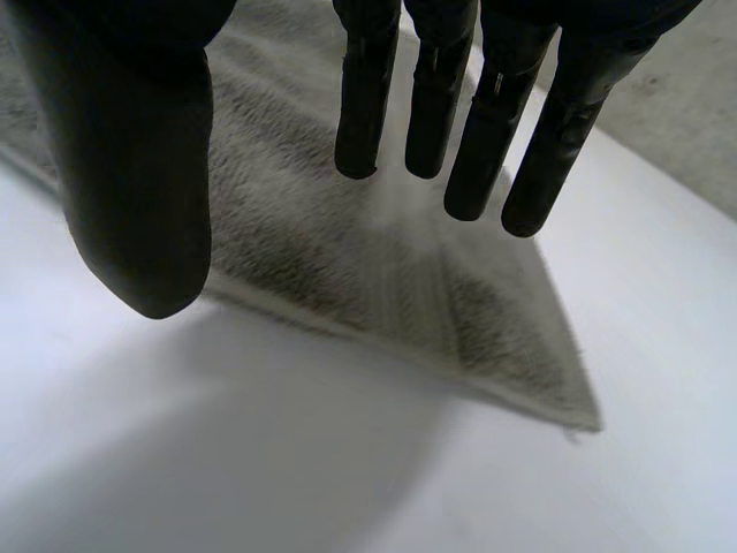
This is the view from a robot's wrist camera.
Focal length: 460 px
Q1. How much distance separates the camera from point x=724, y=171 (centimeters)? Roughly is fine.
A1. 53

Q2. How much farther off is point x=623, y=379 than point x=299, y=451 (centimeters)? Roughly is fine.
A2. 9

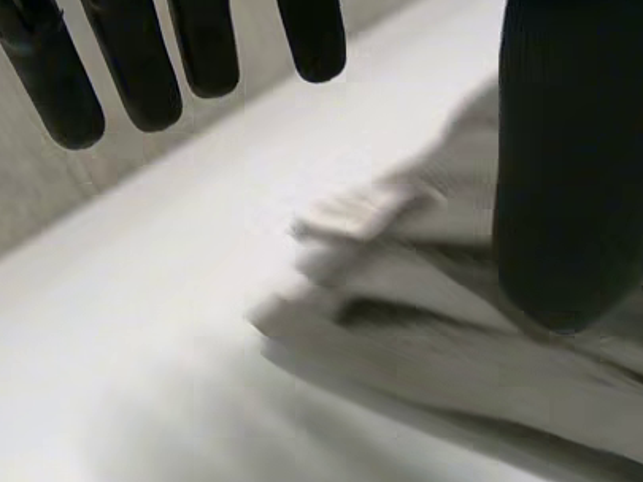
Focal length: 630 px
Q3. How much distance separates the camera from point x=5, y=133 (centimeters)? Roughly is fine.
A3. 58

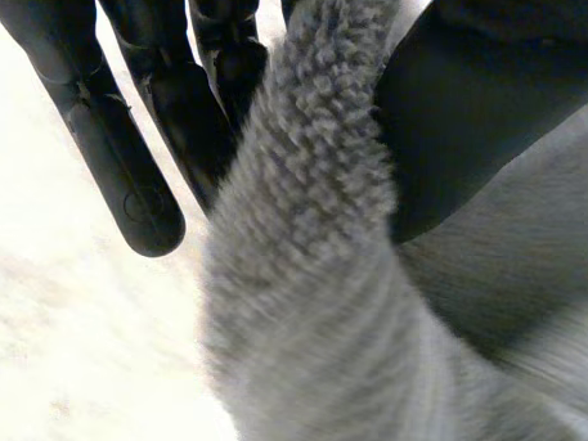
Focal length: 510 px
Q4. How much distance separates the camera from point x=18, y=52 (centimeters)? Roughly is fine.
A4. 64

